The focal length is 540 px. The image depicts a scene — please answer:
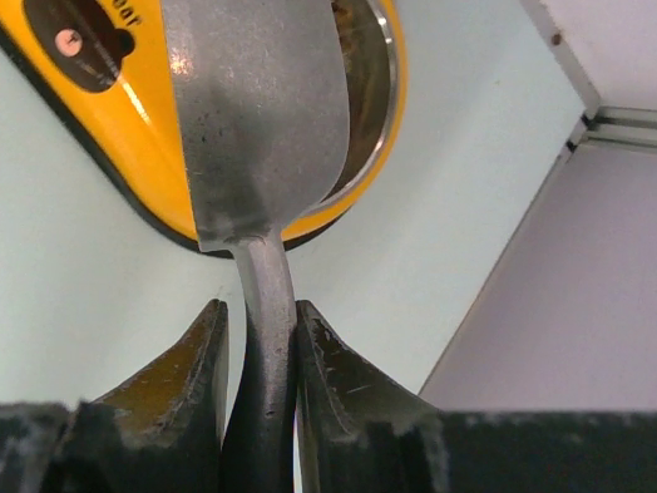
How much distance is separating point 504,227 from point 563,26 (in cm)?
18.0

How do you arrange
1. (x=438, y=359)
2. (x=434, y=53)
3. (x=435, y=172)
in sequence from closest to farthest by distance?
(x=434, y=53) → (x=435, y=172) → (x=438, y=359)

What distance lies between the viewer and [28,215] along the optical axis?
26.7 cm

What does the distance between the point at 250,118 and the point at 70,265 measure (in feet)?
0.721

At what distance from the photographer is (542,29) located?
48.2 cm

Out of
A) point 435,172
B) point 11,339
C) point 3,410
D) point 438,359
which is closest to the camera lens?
point 3,410

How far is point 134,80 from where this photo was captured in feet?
0.785

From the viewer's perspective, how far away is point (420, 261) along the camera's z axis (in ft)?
1.506

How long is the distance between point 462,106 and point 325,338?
14.31 inches

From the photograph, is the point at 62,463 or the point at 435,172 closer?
the point at 62,463

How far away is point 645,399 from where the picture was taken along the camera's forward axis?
46.8 cm

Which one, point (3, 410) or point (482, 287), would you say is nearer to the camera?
point (3, 410)

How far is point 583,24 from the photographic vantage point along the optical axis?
47.7 centimetres

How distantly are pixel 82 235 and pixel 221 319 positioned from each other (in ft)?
0.648

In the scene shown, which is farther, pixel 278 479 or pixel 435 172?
pixel 435 172

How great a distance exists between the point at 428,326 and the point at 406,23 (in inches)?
9.93

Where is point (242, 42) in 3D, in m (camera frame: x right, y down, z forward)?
(-0.018, -0.043, 0.111)

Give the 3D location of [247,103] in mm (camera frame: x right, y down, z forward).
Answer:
(-17, -30, 113)

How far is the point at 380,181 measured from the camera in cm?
40.7

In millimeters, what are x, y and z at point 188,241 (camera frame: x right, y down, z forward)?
(-86, -3, 325)

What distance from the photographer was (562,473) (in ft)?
0.110

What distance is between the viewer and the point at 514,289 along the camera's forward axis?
0.574 meters

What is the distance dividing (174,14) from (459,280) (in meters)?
0.424
